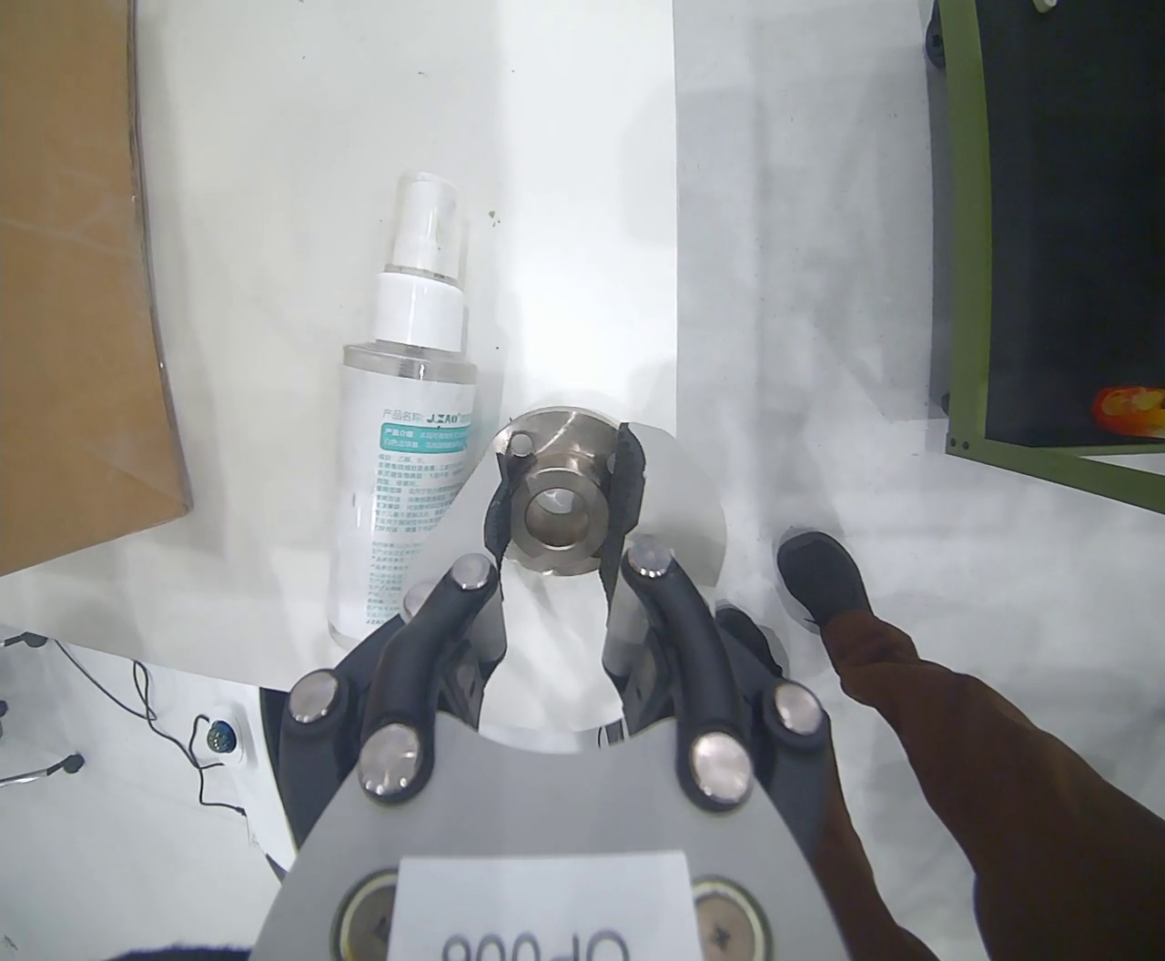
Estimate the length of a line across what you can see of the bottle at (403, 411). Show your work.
Actual size ≈ 3.6 cm
Endpoints: (340, 407), (470, 416)
Size in the image = √((470 - 340)² + (416 - 407)²) = 130 px
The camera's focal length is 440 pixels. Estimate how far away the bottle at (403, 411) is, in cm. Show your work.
Depth = focal length · actual size / size in the image = 440 · 3.6 / 130 = 12.2 cm
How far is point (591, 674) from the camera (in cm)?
16.5
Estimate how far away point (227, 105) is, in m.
0.149
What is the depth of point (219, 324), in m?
0.168
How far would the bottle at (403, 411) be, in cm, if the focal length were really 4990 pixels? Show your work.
Depth = focal length · actual size / size in the image = 4990 · 3.6 / 130 = 138.2 cm
